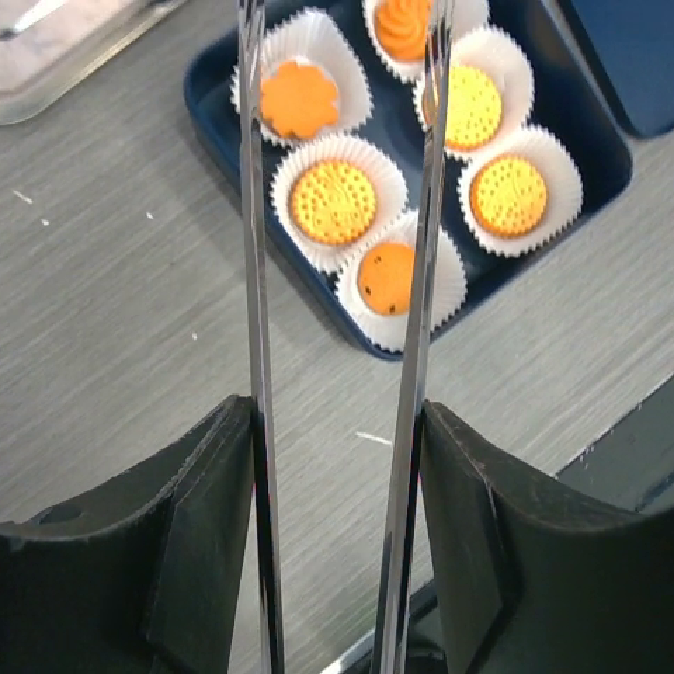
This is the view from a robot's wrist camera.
how far to the orange cookie at (298, 106) from the fingertips
In meters, please. A rough figure will do. Return JSON. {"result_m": 0.22}
From the wrist camera view, is the blue lid at (666, 56) on the gripper's left side? Return JSON. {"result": false}
Is the dark blue dish at (569, 108) on the gripper's right or left side? Return JSON. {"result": "right"}
Tell me the along-axis distance from the gripper's tips to the blue lid at (666, 56). In meters, please. A rough figure will do. Return JSON. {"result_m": 0.29}
What is the depth value of the dark blue dish at (569, 108)? In meters, please. A rough figure will do. Return JSON. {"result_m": 0.31}
